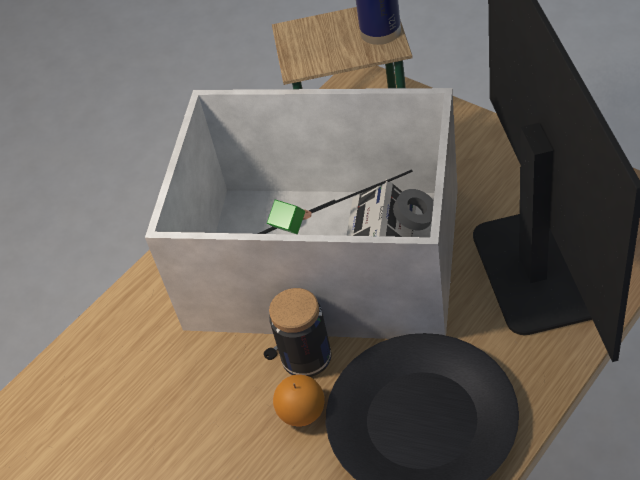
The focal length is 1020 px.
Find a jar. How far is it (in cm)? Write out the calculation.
Position in the image: (300, 332)
Edges: (275, 339), (325, 326)
Apparent span = √((325 - 275)² + (339 - 326)²) = 52 px
Real span ≈ 7.2 cm
Distance = focal length · real span / apparent span = 1020 · 7.2 / 52 = 141.2 cm
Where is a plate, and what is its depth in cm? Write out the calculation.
Position in the image: (422, 411)
Edges: (327, 406), (517, 406)
Apparent span = 517 - 327 = 190 px
Real span ≈ 25.9 cm
Distance = focal length · real span / apparent span = 1020 · 25.9 / 190 = 139.0 cm
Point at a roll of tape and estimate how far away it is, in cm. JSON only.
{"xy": [408, 215], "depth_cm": 152.8}
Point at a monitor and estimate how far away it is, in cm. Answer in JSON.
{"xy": [557, 188], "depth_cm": 134.7}
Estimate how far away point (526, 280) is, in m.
1.526
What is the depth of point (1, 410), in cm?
151.6
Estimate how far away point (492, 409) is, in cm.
139.3
